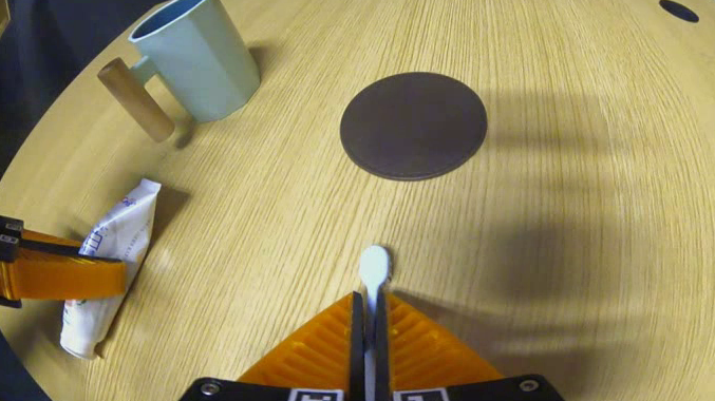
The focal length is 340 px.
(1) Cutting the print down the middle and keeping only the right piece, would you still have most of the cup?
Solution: no
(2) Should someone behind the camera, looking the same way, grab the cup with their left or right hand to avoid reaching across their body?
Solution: left
